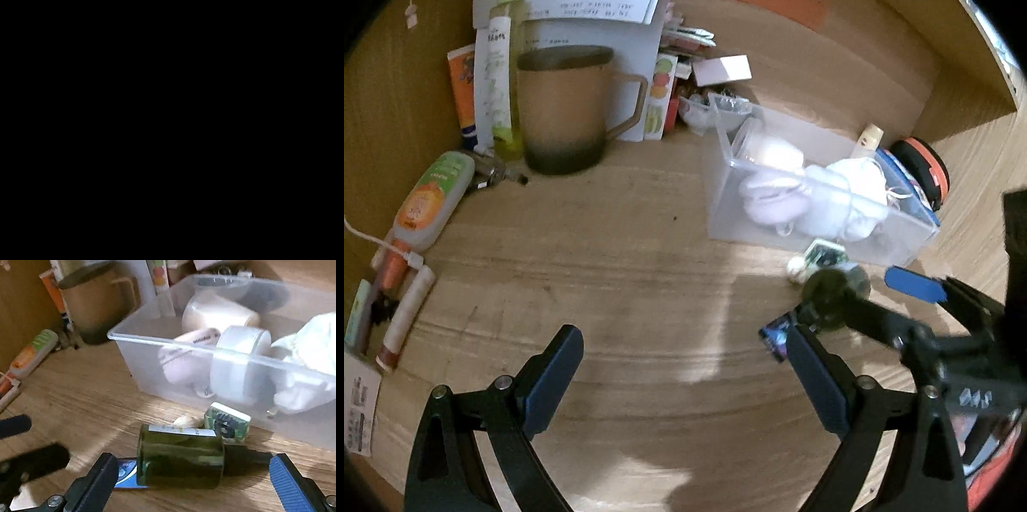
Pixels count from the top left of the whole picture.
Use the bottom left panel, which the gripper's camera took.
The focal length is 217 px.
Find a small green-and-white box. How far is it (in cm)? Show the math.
Pixel: (228, 425)
Edges: (204, 415), (247, 433)
Apparent size = sqrt((247 - 204)^2 + (433 - 415)^2) = 47 px
Physical size ≈ 3.7 cm
Depth = focal length * physical size / apparent size = 217 * 3.7 / 47 = 17.1 cm
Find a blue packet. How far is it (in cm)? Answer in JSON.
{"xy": [126, 477], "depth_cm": 15.4}
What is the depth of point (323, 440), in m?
0.149
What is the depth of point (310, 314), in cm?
21.7
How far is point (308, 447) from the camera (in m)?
0.158
